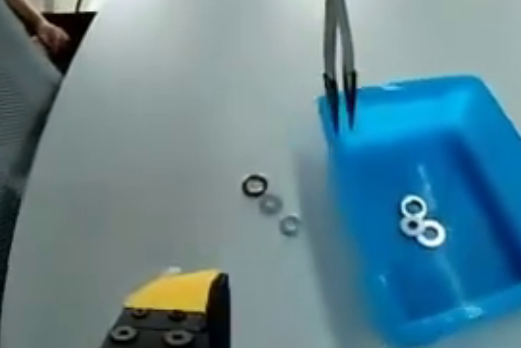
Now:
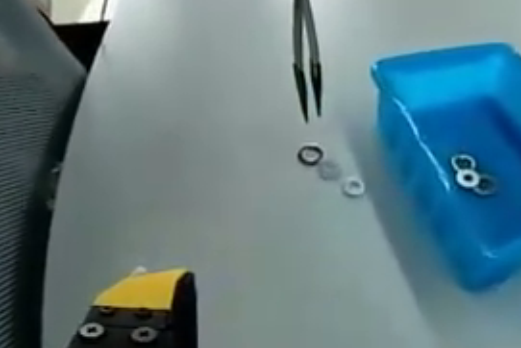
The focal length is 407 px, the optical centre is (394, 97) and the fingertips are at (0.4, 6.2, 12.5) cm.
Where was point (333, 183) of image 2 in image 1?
[273, 218]
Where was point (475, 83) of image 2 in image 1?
[439, 118]
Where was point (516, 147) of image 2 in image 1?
[475, 192]
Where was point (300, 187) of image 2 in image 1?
[241, 220]
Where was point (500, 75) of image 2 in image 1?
[467, 111]
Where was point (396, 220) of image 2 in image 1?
[333, 265]
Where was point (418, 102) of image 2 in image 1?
[370, 136]
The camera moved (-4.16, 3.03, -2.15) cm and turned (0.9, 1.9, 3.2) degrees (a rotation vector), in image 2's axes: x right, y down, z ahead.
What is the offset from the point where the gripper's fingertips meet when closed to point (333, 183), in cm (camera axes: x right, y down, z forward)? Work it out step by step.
In image 1: (273, 218)
Lens distortion: too large to triangulate
Depth ≈ 26.7 cm
Right of the camera ≈ -4.1 cm
Down from the camera ≈ 5.8 cm
Offset = (right, down, depth) - fingertips = (-4.1, 5.8, 26.7) - (0.4, 6.2, 12.5) = (-4.5, -0.4, 14.2) cm
Between the fingers? no
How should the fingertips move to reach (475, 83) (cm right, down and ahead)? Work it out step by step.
In image 1: (439, 118)
Lens distortion: small
With the camera's turn undone = (439, 118) rotated by (-0.9, -1.9, -3.2) degrees = (427, 122)
Disparity in x = 427 - 475 = -48 px
Pixels from centre = 427 - 394 = 33 px
Depth = (focal length × move right - pixels from centre × move ahead) / disparity = (407 × (-4.16) - 33 × (-2.15)) / (-48) = (-1693.12 - (-70.95)) / (-48) = -1622.17 / (-48) = 33.8 cm
Right of the camera = (x - centre x) × depth / focal length = (475 - 394) × 33.8 / 407 = 6.7 cm
Down from the camera = (y - centre y) × depth / focal length = (83 - 97) × 33.8 / 407 = -1.2 cm
Offset = (right, down, depth) - fingertips = (6.7, -1.2, 33.8) - (0.4, 6.2, 12.5) = (6.3, -7.4, 21.3) cm
Between the fingers? no
